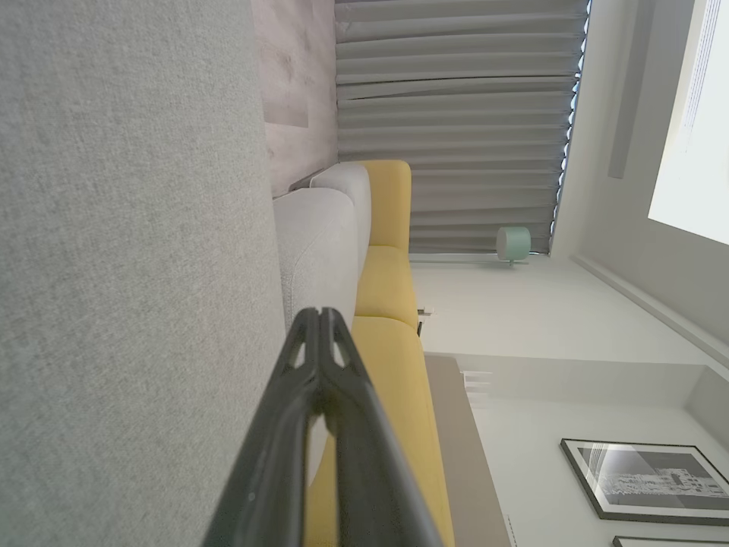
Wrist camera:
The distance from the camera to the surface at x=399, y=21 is 321.8 cm.
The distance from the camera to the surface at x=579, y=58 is 327.6 cm.
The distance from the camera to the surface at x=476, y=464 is 136.8 cm.
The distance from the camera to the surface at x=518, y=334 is 229.8 cm.
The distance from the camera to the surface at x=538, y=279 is 320.7 cm.
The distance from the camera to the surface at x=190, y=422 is 19.9 cm.
